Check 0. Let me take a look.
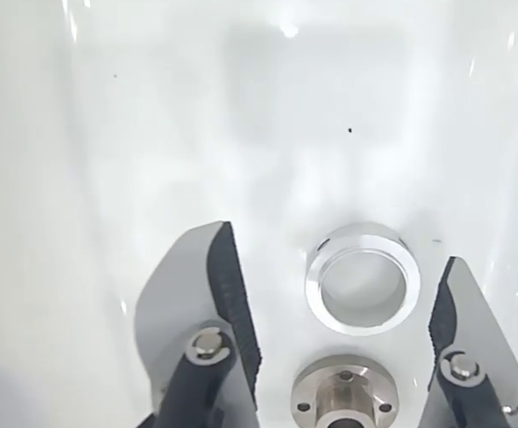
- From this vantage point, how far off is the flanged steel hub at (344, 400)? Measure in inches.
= 7.1
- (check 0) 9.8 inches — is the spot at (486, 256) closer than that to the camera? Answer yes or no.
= yes
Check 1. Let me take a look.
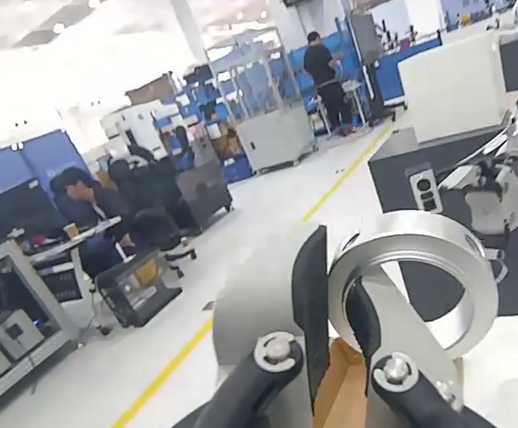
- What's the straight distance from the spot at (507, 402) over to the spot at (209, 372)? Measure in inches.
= 75.1
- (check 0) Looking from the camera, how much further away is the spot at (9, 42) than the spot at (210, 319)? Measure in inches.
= 2.8
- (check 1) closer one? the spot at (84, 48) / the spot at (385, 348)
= spot at (385, 348)
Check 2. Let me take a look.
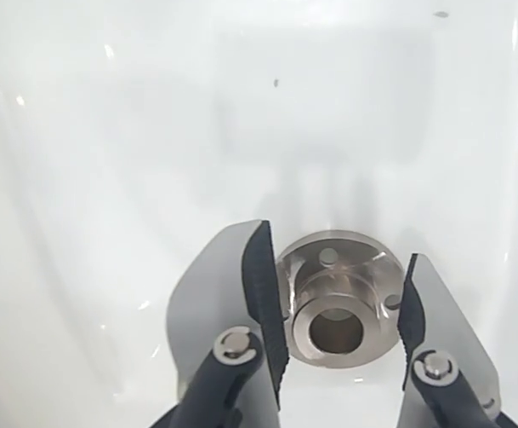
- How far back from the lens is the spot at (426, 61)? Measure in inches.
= 4.9
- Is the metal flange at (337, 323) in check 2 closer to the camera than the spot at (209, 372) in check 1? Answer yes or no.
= yes
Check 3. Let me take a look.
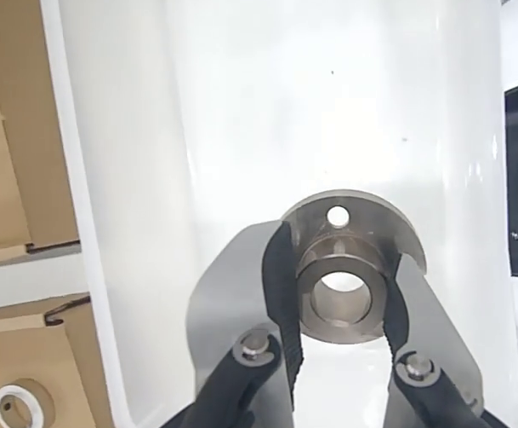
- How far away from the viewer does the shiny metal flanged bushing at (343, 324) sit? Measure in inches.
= 5.1
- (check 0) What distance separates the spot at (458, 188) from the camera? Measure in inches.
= 6.3
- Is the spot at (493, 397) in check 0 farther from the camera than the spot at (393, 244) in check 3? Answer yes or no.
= no
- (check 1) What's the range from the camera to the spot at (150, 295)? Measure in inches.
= 129.2
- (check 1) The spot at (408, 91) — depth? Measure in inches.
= 46.2
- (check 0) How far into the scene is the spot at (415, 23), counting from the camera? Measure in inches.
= 5.7
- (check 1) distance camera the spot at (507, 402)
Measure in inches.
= 18.9
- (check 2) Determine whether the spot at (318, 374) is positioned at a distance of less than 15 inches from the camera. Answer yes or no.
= yes
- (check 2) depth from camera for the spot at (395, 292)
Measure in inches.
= 5.1
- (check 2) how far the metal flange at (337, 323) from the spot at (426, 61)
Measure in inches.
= 3.4
